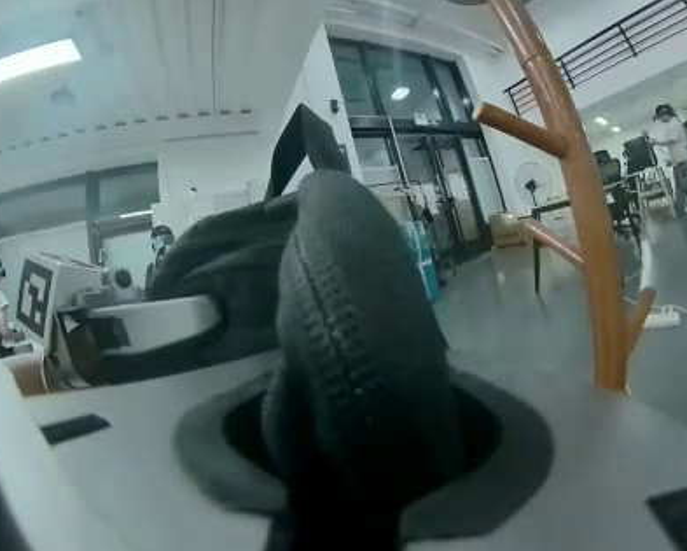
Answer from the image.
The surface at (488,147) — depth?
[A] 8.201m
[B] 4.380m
[B]

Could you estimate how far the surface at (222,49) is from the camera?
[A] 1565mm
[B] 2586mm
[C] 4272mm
[A]

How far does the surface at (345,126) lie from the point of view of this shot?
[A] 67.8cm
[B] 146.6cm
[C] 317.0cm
[C]

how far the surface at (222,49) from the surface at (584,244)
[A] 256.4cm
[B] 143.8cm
[A]

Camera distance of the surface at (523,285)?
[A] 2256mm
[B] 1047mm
[A]

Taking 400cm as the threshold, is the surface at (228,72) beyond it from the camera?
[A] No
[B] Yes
[A]

